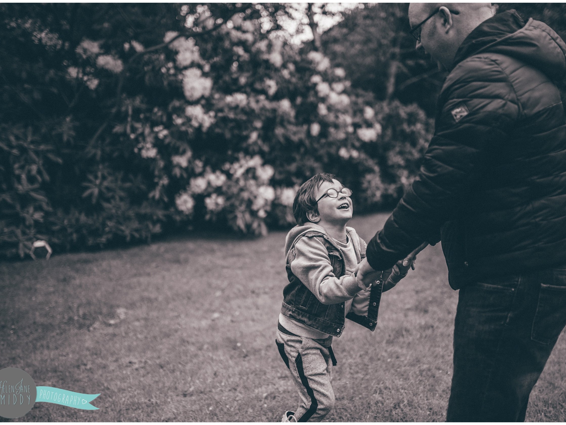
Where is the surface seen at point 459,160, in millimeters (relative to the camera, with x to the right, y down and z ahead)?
(577, -170, 1439)

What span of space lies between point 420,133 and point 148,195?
18.0 feet

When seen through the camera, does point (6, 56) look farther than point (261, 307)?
Yes

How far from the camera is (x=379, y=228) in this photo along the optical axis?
7.13 m

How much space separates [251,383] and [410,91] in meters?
9.63

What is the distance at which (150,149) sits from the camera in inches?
259

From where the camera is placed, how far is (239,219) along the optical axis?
6910 mm

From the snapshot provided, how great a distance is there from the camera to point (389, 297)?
4750mm

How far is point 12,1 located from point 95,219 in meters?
2.99

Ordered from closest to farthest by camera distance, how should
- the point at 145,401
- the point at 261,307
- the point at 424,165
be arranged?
the point at 424,165, the point at 145,401, the point at 261,307

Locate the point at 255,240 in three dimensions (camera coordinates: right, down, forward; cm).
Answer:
(-43, 44, 712)

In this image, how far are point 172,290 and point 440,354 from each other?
10.1 ft

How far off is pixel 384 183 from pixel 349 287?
718 cm

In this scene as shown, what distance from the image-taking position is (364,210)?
337 inches

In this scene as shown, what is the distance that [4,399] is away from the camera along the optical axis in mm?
3091

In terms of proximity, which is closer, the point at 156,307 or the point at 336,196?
the point at 336,196

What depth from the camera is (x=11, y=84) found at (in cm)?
617

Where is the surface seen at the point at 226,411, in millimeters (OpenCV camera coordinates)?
(-378, 1321, 2973)

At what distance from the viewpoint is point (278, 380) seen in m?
3.30

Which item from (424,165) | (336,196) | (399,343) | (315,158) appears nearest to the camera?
(424,165)

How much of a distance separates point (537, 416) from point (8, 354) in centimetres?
408

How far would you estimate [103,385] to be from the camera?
3357 mm
